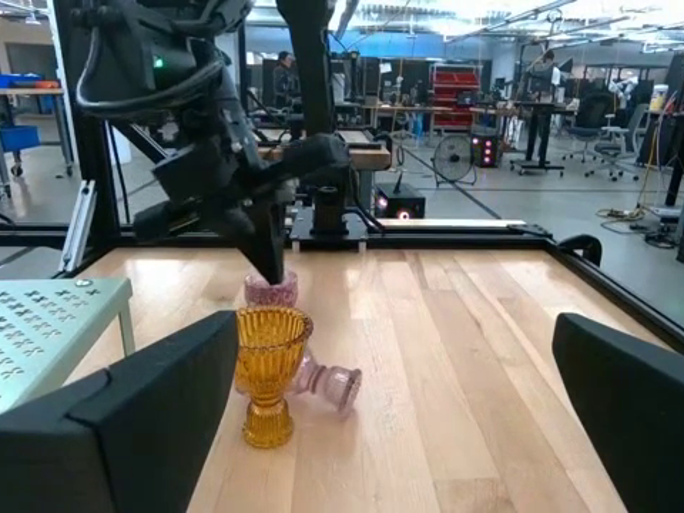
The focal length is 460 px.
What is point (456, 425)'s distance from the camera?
1.190 ft

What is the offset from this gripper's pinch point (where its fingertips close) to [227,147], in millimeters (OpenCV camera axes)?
(-97, -97, 230)

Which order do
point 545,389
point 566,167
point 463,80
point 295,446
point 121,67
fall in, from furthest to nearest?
point 566,167 → point 463,80 → point 545,389 → point 295,446 → point 121,67

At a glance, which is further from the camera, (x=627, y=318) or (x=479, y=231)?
(x=479, y=231)

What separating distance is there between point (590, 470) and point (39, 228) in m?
0.860

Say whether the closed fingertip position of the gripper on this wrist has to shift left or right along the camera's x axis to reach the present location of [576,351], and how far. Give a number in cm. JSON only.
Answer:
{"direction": "right", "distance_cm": 3.5}

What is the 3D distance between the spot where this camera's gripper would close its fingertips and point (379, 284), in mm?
521

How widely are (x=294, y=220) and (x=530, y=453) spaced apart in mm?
606

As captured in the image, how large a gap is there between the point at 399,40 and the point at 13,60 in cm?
390.3

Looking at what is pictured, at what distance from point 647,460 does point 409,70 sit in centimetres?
494.9

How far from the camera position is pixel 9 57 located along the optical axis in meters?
4.718

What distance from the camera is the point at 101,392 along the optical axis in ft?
0.222

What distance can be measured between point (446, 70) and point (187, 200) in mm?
4829

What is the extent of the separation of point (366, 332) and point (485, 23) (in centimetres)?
514.3

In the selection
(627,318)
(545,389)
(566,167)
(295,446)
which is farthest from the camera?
(566,167)

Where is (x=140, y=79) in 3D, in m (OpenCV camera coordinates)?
(-0.133, -0.117, 0.309)

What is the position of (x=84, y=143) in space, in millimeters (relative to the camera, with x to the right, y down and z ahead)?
(-388, -171, 709)

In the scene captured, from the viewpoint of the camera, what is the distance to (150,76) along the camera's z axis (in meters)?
0.309

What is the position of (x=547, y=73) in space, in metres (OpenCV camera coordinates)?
(2.192, -1.948, 4.812)

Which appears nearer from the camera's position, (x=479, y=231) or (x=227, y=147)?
(x=227, y=147)

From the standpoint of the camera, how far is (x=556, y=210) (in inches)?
156.93

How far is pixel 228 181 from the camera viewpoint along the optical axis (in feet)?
1.121

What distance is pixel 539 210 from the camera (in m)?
3.966

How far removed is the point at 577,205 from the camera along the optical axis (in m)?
4.123

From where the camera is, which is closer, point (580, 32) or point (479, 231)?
point (479, 231)

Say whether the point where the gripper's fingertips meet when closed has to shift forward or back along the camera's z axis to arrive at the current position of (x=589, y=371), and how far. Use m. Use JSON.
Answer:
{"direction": "back", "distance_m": 0.017}

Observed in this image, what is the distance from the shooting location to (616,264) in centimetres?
317.6
